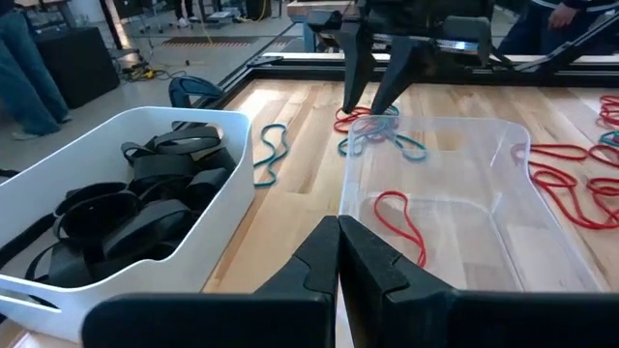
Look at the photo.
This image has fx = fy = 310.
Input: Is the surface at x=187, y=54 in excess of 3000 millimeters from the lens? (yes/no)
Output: Yes.
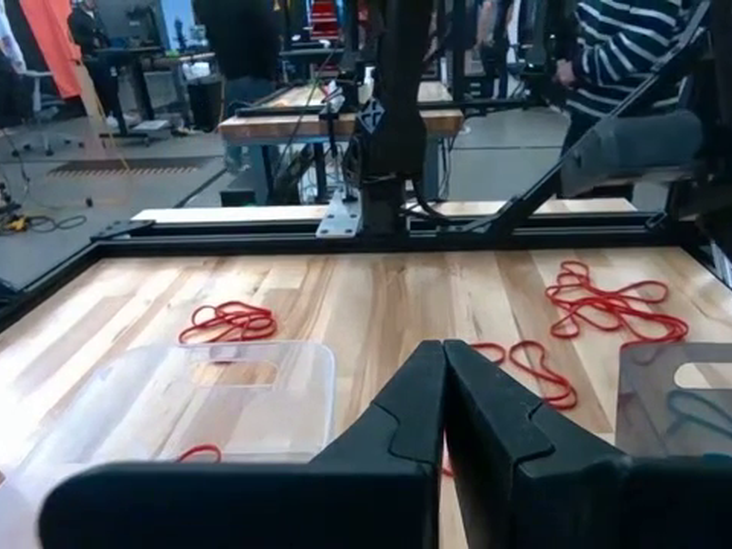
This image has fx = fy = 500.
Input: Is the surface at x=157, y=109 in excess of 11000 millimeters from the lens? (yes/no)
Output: No.
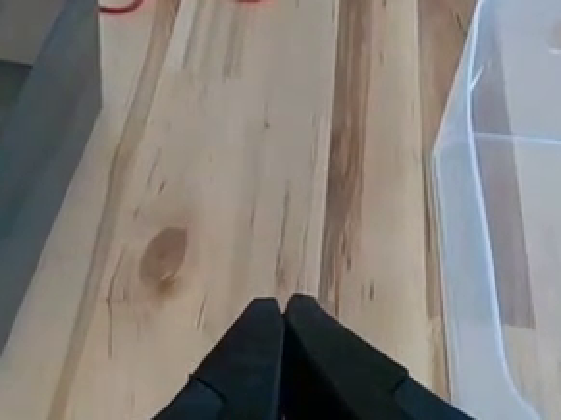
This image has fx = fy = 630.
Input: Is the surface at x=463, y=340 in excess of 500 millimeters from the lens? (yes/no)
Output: No.
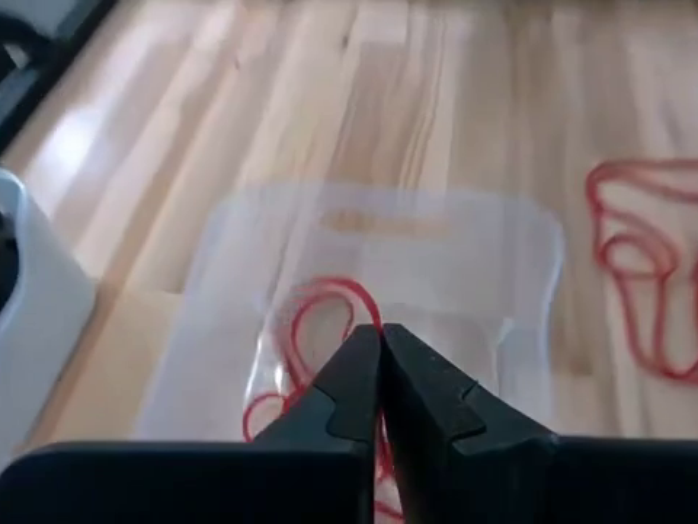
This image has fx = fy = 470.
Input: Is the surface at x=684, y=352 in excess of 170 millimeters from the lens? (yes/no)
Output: Yes.
